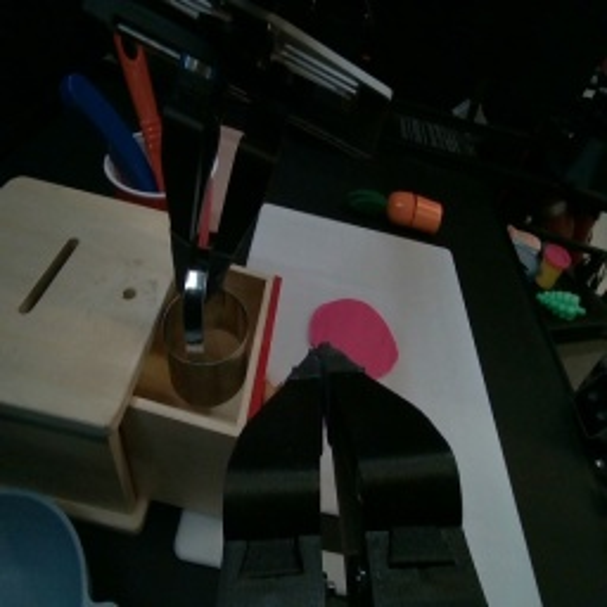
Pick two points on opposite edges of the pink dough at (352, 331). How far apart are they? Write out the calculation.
Real size: about 7.9 cm
Edges: (316, 312), (396, 354)
Size in pixels = sqrt((396 - 316)^2 + (354 - 312)^2) = 90 px
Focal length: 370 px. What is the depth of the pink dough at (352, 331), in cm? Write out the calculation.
Distance = focal length * real size / size in pixels = 370 * 7.9 / 90 = 32.5 cm
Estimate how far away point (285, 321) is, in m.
0.344
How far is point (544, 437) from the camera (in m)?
0.318
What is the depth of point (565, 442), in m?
0.319
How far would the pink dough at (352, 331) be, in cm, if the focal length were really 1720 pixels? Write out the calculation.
Distance = focal length * real size / size in pixels = 1720 * 7.9 / 90 = 151.0 cm
